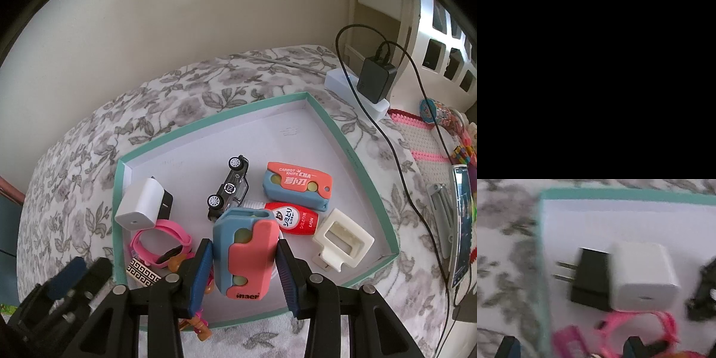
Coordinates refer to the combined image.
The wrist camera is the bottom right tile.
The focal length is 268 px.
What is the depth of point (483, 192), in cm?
26.6
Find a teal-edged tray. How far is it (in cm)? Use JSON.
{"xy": [547, 307], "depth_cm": 20.1}
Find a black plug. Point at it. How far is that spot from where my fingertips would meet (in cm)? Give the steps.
Where the fingertips would meet: pixel (569, 345), depth ~ 13.1 cm
Black plug: pixel (588, 279), depth ~ 19.8 cm
Ahead = object depth - fingertip depth = 19.8 - 13.1 = 6.7 cm
Right of the fingertips ~ 1.4 cm
Down from the fingertips ~ -3.2 cm
Straight-line distance = sqrt(ahead**2 + right**2 + down**2) = sqrt(6.7**2 + 1.4**2 + (-3.2)**2) = 7.6 cm
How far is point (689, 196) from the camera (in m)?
0.26
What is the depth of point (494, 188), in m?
0.27
